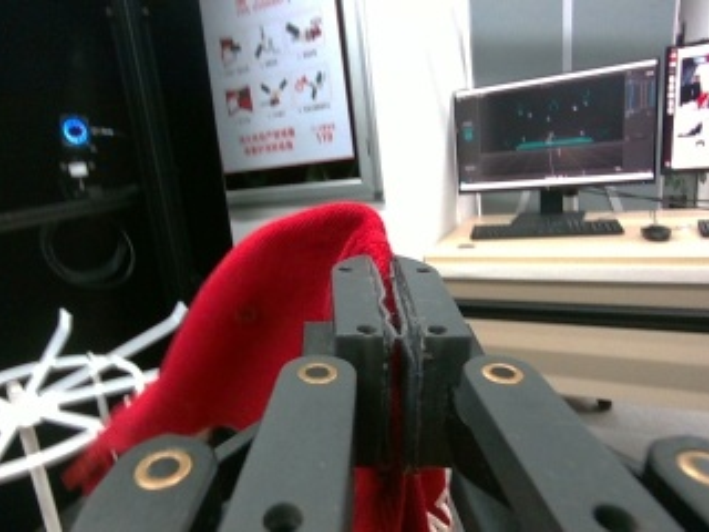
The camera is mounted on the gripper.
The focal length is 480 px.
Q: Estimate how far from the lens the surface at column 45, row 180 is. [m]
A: Its depth is about 1.19 m.
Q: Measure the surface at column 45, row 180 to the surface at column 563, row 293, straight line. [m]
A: They're about 1.35 m apart.
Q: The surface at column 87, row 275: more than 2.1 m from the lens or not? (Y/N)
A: N
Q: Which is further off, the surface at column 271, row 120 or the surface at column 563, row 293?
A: The surface at column 271, row 120 is the farther one.
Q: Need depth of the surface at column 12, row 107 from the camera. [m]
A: The camera is 1.12 m from the surface at column 12, row 107.
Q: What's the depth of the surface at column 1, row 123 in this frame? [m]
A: The depth is 1.10 m.
